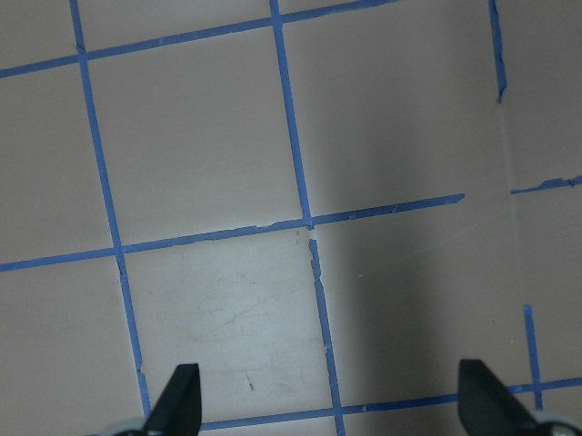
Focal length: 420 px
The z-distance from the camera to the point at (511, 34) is 47.7 cm.
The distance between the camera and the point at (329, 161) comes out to 50.2 cm.
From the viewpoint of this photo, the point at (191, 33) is 50.1 cm away.
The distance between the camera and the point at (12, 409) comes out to 55.4 cm.
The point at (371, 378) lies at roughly 51.8 cm from the camera.
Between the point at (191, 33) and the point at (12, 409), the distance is 53.8 cm.
